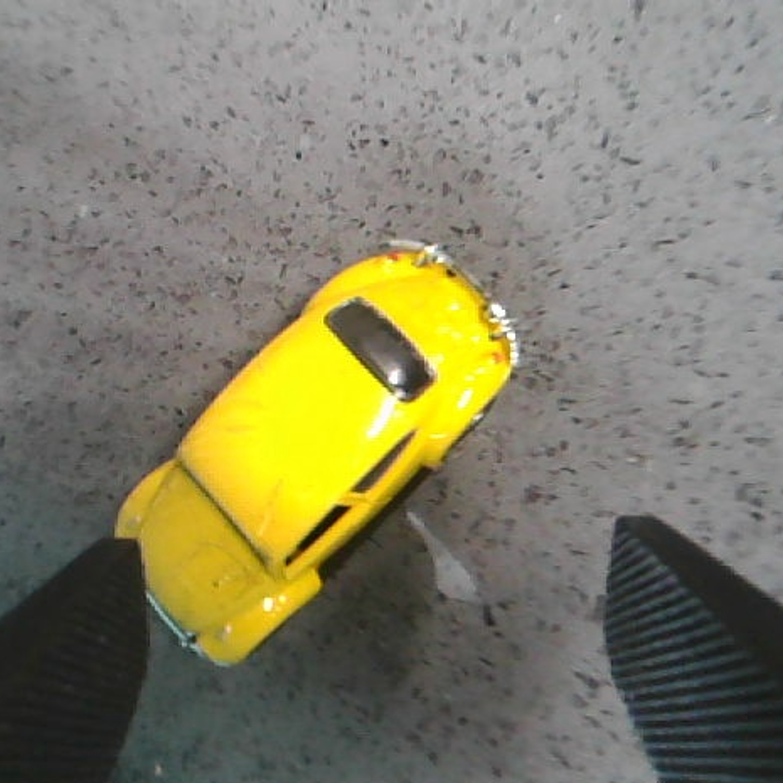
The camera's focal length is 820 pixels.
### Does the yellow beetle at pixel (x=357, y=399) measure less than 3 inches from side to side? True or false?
true

